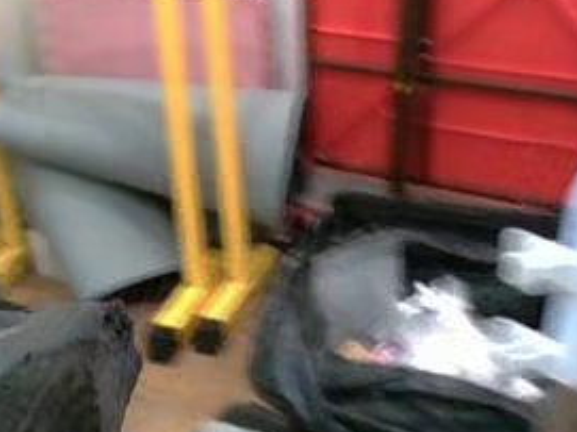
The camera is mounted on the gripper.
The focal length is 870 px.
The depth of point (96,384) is 0.090 m.
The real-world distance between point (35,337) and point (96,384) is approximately 0.009 m.
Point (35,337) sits 0.086 m from the camera.
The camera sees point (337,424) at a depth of 1.108 m.
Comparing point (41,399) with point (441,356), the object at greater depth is point (441,356).
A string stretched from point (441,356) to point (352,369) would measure 0.135 m.
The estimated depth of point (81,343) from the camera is 0.087 m.
